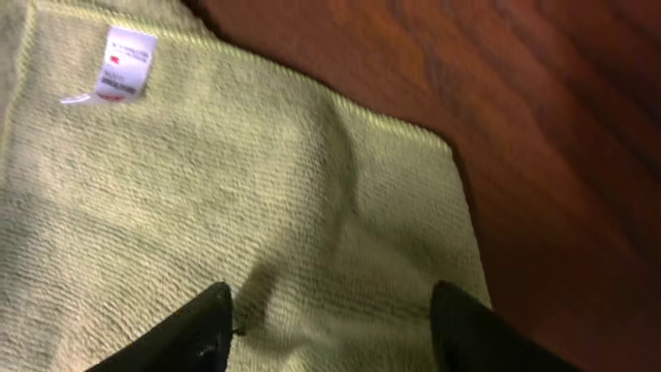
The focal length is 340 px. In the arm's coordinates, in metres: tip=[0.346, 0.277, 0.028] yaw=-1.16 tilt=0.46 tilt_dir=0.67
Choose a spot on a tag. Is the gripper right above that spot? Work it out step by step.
Tag: pixel (129, 44)
Going straight down, the gripper lands at: (334, 286)
Offset right in the image ≈ -0.083 m
Offset up in the image ≈ 0.090 m
Image right, in the arm's axes = (cos(yaw), sin(yaw)) = (cos(-1.16), sin(-1.16)) = (0.399, -0.917)
Image up, in the arm's axes = (-sin(yaw), cos(yaw)) = (0.917, 0.399)
Move = offset right × image right + offset up × image up = -0.083 × (0.399, -0.917) + 0.090 × (0.917, 0.399) = (0.049, 0.112) m
Goal = tip + move = (0.346, 0.277) + (0.049, 0.112) = (0.395, 0.389) m
Distance to move = √(0.049² + 0.112²) = 0.122 m
Lined up (within 0.02 m)? 0.122 ≥ 0.02, so no
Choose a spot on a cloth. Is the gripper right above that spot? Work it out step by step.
Cloth: pixel (240, 181)
Going straight down, the gripper lands at: (334, 286)
Offset right in the image ≈ -0.037 m
Offset up in the image ≈ 0.036 m
Image right, in the arm's axes = (cos(yaw), sin(yaw)) = (cos(-1.16), sin(-1.16)) = (0.399, -0.917)
Image up, in the arm's axes = (-sin(yaw), cos(yaw)) = (0.917, 0.399)
Move = offset right × image right + offset up × image up = -0.037 × (0.399, -0.917) + 0.036 × (0.917, 0.399) = (0.018, 0.048) m
Goal = tip + move = (0.346, 0.277) + (0.018, 0.048) = (0.364, 0.325) m
Distance to move = √(0.018² + 0.048²) = 0.051 m
Lined up (within 0.02 m)? 0.051 ≥ 0.02, so no
